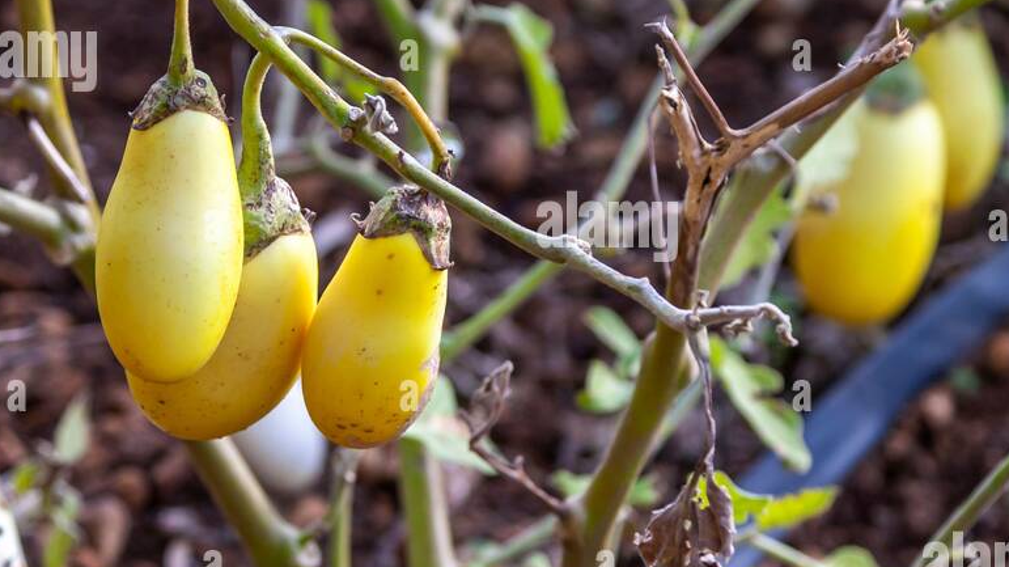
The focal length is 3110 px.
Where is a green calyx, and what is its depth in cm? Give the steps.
Pixel: (262, 173)
Edges: (254, 56), (268, 246)
Apparent span = sqrt((268 - 254)^2 + (246 - 56)^2) = 191 px
Real span ≈ 3.5 cm
Depth = focal length * real span / apparent span = 3110 * 3.5 / 191 = 57.0 cm
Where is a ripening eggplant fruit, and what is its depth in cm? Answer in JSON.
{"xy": [172, 225], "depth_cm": 54.7}
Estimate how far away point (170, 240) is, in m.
0.546
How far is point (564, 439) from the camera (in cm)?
102.2
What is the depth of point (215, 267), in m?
0.547
